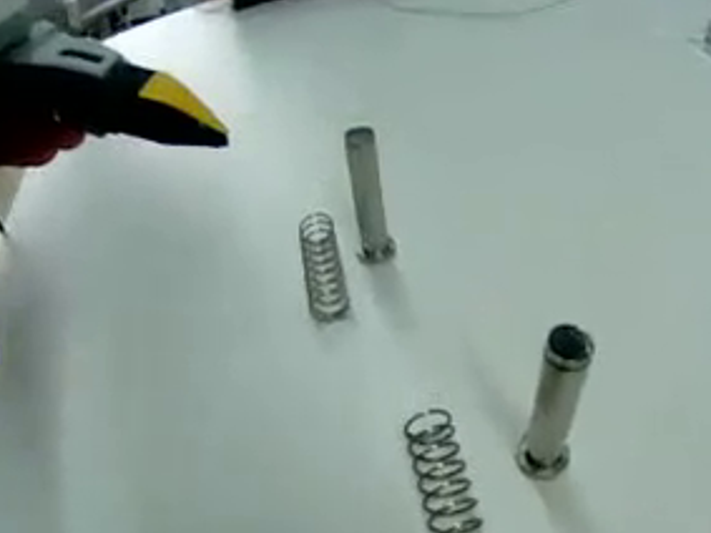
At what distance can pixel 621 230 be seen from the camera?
0.723ft

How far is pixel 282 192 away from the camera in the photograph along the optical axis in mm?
279

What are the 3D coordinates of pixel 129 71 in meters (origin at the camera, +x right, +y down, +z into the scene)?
(-0.109, -0.092, 0.222)

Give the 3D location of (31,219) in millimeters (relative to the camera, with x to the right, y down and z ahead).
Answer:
(-231, -39, 323)

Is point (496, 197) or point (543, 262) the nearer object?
point (543, 262)

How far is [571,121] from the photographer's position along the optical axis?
296mm

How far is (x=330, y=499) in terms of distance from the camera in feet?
0.51

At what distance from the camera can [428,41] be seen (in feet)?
1.37

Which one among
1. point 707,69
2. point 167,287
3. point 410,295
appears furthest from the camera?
point 707,69

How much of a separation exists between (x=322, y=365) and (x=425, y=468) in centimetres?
5.6

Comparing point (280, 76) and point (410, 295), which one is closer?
point (410, 295)

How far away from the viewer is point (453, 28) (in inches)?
17.27

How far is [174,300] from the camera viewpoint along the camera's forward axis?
23.3 cm

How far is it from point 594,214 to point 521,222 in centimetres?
3.7

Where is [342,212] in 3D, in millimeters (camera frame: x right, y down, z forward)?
(-7, -26, 257)

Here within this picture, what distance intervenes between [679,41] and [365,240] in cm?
39.8

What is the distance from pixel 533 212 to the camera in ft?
0.78

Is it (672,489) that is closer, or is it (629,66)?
(672,489)

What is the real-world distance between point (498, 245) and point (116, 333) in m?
0.18

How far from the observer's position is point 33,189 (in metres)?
0.36

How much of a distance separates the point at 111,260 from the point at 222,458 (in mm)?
145

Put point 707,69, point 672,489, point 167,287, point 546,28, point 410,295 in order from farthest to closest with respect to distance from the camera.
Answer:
point 546,28 → point 707,69 → point 167,287 → point 410,295 → point 672,489

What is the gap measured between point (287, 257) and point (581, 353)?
0.15 metres
